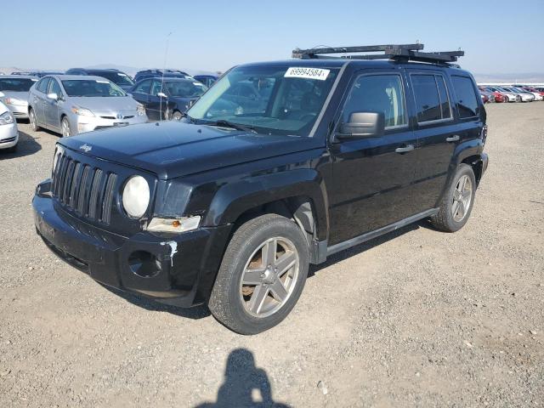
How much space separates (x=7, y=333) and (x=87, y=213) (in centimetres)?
104

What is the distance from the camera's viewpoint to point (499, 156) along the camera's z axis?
11.8 metres

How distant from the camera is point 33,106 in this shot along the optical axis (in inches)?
481

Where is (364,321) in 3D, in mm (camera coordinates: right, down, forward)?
(711, 908, 3625)

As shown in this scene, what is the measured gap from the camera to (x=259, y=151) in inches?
126

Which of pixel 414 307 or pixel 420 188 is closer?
pixel 414 307

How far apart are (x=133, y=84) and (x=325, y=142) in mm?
15773

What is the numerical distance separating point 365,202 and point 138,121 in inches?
306

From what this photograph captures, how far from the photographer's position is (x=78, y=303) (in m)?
3.68

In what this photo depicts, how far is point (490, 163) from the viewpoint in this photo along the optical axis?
420 inches

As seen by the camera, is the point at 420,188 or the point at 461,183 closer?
the point at 420,188

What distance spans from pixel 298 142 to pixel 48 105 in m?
9.71

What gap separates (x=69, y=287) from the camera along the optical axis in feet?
12.9

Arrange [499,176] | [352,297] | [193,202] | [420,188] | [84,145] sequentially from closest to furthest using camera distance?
[193,202], [84,145], [352,297], [420,188], [499,176]

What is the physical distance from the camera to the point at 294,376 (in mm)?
2951

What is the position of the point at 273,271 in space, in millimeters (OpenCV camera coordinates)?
(9, 484, 3369)

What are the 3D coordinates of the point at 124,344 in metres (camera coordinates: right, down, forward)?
(-1.00, 0.96, 3.20)

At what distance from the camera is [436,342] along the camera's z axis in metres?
3.38

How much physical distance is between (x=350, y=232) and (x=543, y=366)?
66.0 inches

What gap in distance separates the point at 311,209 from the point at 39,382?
213cm

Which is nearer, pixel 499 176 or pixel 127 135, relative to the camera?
pixel 127 135

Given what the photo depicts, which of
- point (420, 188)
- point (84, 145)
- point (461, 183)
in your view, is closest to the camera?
point (84, 145)

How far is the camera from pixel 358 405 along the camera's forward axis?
2717 millimetres
